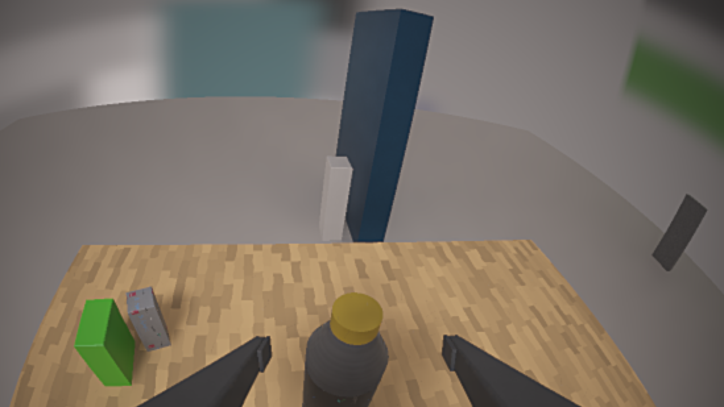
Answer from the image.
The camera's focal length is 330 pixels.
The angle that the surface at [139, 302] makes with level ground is 1°.
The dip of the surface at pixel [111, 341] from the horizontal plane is 89°.
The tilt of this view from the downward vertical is 60°.
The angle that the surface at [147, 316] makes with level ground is 90°.
